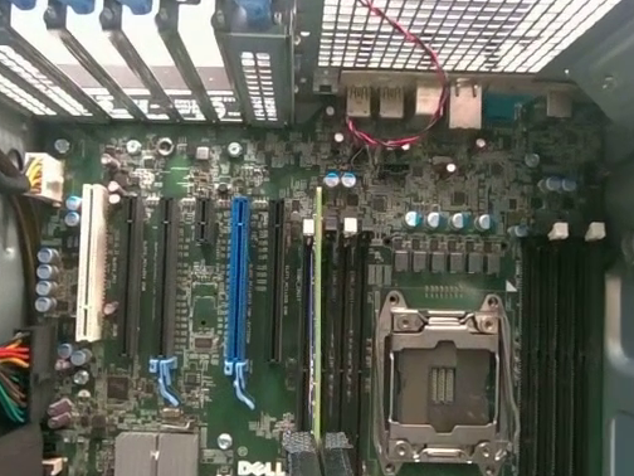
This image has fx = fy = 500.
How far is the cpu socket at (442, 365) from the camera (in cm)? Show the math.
True span: about 8.4 cm
Edges: (439, 462), (445, 309)
Span in pixels = sqrt((445 - 439)^2 + (462 - 309)^2) = 153 px
Distance = focal length * true span / span in pixels = 500 * 8.4 / 153 = 27.5 cm
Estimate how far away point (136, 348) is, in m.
0.278
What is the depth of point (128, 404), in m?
0.278
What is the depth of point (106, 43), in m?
0.190
